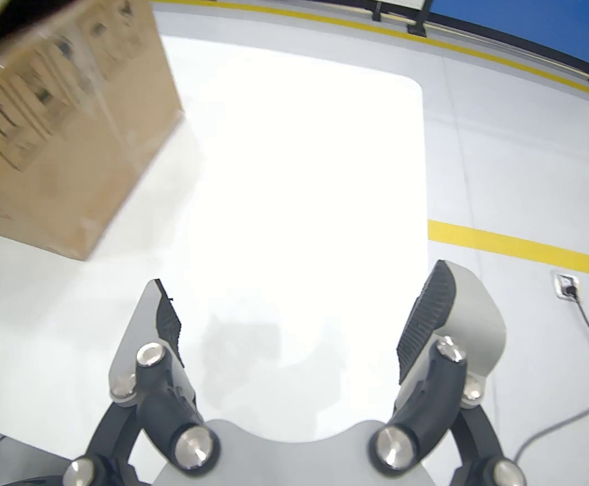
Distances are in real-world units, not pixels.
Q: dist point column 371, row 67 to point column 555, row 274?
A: Around 1457 mm.
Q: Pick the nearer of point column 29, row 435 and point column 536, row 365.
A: Point column 29, row 435.
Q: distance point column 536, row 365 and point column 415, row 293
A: Around 892 mm.
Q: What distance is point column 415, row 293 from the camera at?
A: Around 282 mm.
